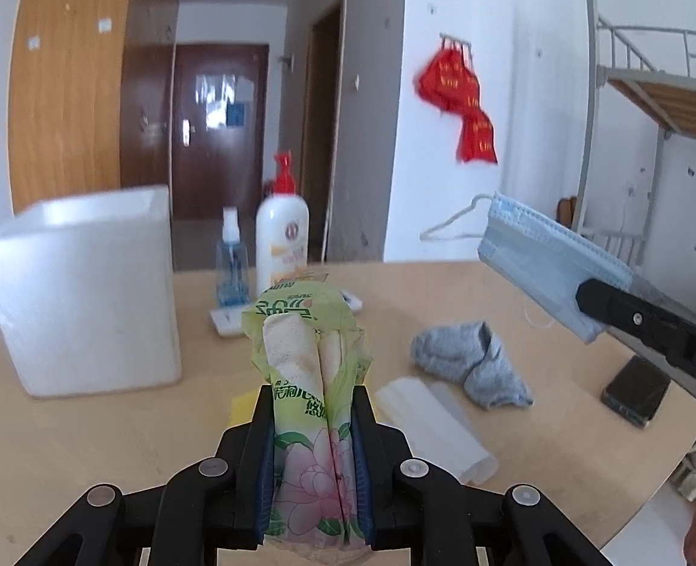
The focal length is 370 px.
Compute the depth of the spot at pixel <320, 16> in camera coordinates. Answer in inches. 96.5 in
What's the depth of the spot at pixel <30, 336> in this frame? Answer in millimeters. 230 mm
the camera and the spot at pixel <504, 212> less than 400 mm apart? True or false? true
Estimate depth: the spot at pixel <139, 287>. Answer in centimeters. 26.5 cm
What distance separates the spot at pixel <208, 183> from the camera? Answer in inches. 150.4 in
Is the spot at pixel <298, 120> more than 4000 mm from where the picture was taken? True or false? false
